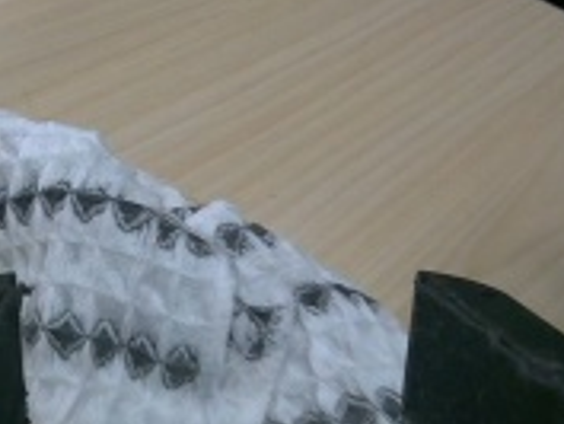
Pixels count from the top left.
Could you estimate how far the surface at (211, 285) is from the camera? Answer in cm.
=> 16.7
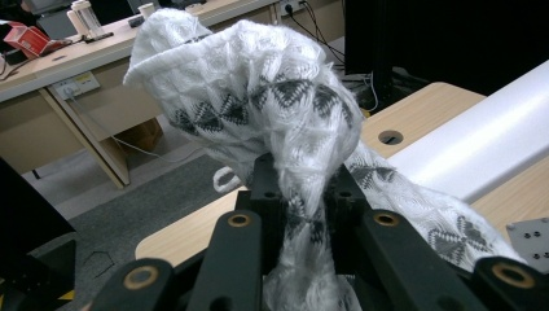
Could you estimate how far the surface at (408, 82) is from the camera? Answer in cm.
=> 176.6
